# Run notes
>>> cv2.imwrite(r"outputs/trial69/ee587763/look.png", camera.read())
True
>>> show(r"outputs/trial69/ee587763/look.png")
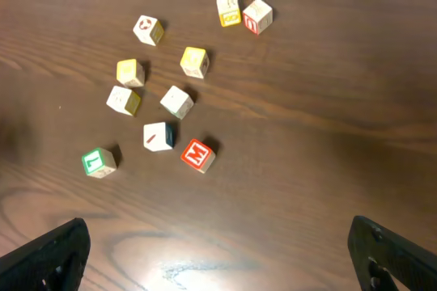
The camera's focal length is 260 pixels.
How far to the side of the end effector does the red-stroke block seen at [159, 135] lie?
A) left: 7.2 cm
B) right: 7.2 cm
A

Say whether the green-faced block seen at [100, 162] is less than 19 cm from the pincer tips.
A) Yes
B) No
B

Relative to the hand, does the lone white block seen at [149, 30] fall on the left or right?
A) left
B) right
A

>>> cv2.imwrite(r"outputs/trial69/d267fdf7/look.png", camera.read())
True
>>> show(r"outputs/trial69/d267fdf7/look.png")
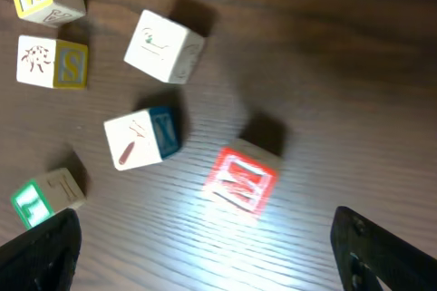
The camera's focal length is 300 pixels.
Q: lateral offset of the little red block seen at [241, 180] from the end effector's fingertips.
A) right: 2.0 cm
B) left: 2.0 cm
A

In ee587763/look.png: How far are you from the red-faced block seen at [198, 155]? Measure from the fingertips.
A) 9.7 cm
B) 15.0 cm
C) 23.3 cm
C

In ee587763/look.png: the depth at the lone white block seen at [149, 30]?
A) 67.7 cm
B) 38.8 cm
B

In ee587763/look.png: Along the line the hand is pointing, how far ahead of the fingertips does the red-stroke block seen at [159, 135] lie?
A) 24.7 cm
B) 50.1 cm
A

